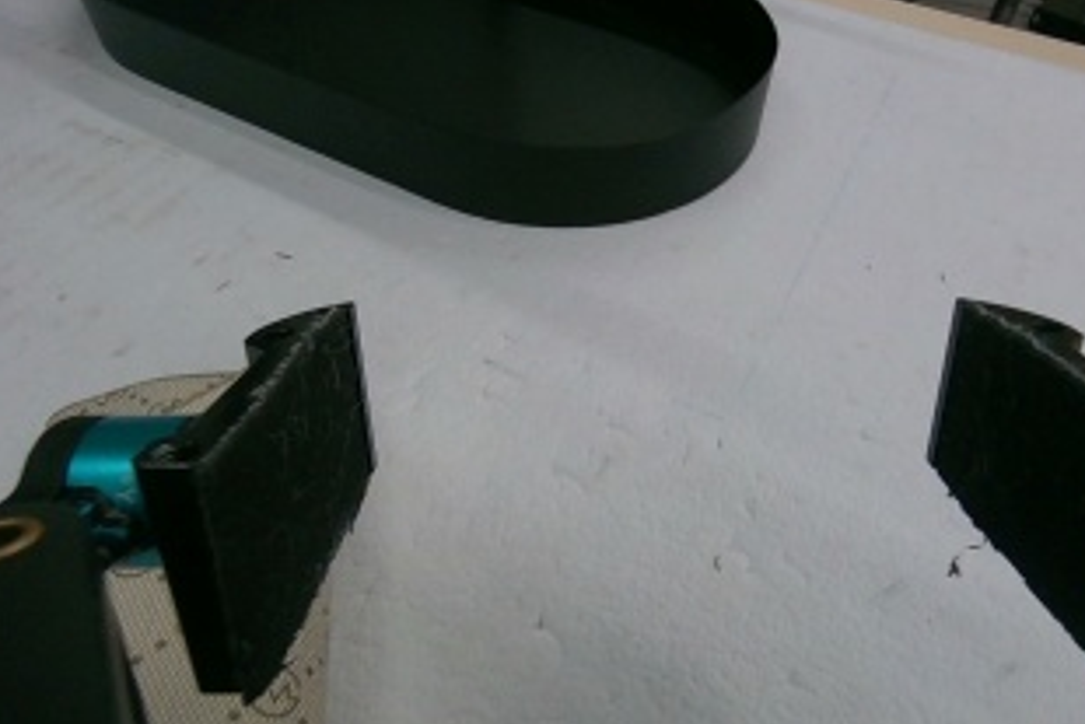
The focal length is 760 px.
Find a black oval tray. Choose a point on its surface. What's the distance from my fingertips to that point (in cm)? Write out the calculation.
Where the fingertips would meet: at (650, 431), depth ≈ 11.2 cm
Black oval tray: at (544, 96), depth ≈ 29.6 cm
Forward = object depth - fingertip depth = 29.6 - 11.2 = 18.4 cm
Right of the fingertips ≈ -2.7 cm
Down from the fingertips ≈ -12.0 cm
Total distance = √(forward² + right² + down²) = √(18.4² + (-2.7)² + (-12.0)²) = 22.1 cm
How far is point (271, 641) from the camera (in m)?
0.08
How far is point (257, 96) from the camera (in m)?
0.26
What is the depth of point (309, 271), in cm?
22.8
